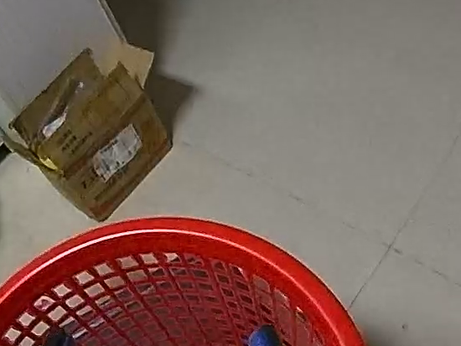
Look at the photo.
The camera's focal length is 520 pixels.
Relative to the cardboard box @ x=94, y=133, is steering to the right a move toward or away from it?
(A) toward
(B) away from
(B) away from
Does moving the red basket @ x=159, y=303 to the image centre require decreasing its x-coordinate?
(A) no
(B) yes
(A) no
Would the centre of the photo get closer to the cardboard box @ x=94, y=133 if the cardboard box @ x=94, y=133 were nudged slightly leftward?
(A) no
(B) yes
(A) no
